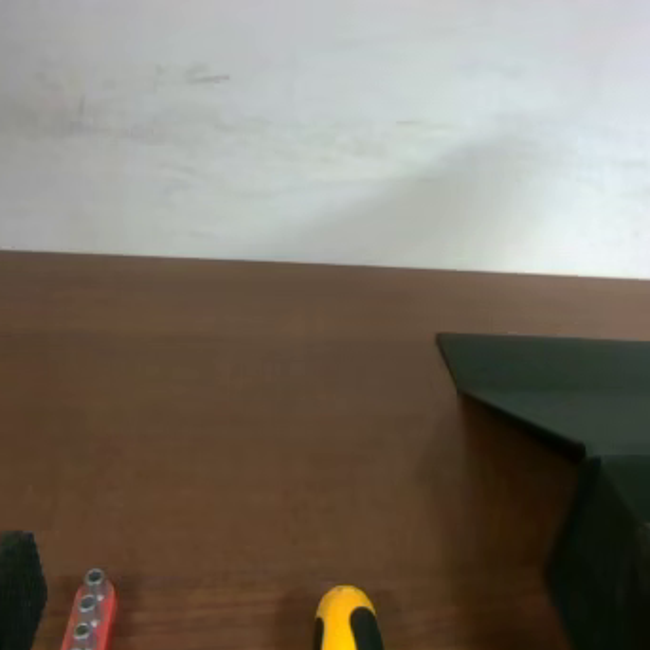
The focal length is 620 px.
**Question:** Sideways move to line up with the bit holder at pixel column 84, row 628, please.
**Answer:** 10.2 centimeters left

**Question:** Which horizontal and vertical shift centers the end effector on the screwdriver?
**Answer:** 0.4 centimeters right / 13.6 centimeters down

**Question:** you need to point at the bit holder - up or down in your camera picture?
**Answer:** down

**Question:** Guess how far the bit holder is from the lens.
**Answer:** about 24.8 centimeters

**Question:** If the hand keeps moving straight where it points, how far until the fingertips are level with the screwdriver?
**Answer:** about 9.4 centimeters

